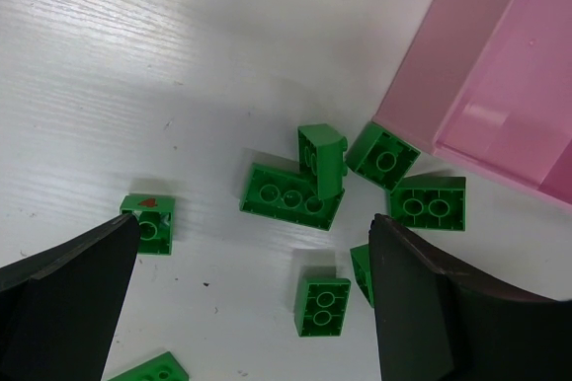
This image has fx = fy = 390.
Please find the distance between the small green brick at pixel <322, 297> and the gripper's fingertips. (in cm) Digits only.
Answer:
15.6
